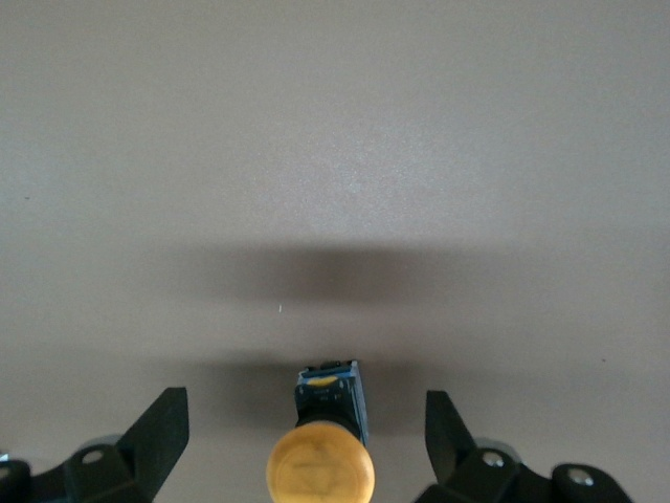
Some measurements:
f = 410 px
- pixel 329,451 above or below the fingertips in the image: below
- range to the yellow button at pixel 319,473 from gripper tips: 31 millimetres
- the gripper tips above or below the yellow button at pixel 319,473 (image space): above
